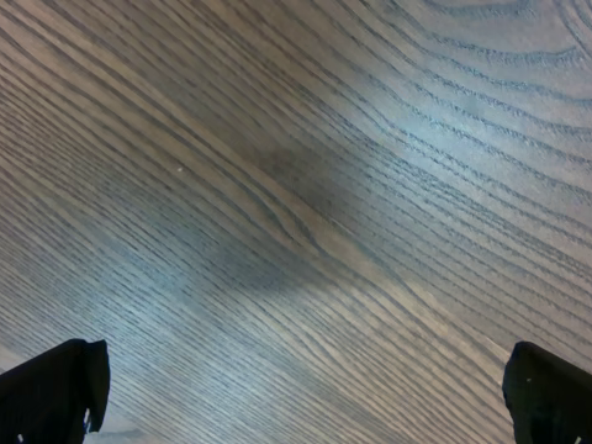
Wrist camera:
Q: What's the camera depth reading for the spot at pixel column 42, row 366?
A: 7.6 cm
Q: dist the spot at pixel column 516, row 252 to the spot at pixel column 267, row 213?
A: 12.1 cm
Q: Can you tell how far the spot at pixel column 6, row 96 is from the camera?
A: 17.6 cm
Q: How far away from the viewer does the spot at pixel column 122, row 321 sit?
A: 20.6 cm
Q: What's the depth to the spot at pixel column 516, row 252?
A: 19.2 cm
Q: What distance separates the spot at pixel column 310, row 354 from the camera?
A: 21.0 cm
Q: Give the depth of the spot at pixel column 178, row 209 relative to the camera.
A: 18.9 cm
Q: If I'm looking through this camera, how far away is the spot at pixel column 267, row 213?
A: 18.9 cm
